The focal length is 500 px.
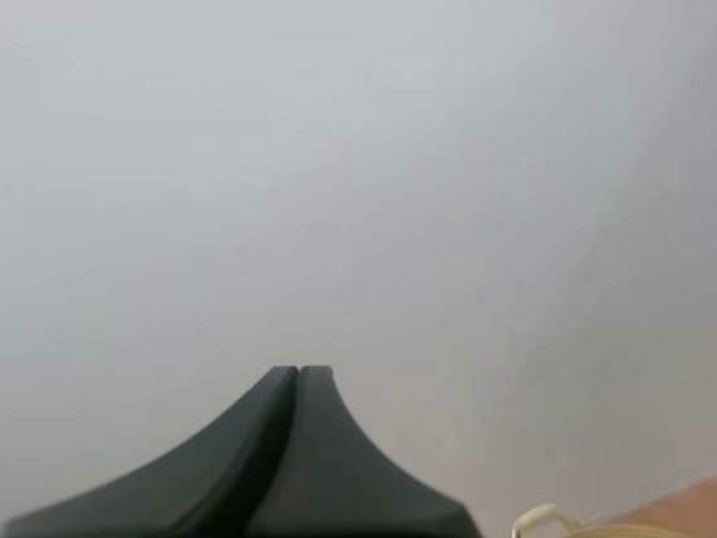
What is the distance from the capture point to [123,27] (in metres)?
0.50

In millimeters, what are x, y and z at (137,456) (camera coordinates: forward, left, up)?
(515, 233, -198)

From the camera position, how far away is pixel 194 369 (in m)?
0.51

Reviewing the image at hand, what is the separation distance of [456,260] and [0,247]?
471 millimetres

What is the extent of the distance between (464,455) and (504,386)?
81 millimetres

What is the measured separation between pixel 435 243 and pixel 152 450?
363mm

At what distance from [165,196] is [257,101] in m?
0.13

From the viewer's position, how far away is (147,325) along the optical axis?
50.9 centimetres

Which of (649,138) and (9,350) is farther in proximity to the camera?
(9,350)

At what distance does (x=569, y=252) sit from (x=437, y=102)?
0.19 meters

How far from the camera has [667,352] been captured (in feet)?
1.57

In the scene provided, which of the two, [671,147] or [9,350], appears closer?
[671,147]

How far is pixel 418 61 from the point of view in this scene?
0.48 meters

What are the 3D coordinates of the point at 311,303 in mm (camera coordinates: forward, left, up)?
(497, 47, -35)

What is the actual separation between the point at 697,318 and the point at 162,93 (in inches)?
22.46

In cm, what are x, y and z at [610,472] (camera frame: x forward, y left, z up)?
(48.5, -25.1, -20.3)

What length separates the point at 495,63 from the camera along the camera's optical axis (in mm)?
474

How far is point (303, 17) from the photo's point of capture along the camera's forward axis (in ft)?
1.59

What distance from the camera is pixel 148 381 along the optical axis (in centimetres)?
51.2

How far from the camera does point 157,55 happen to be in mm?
499
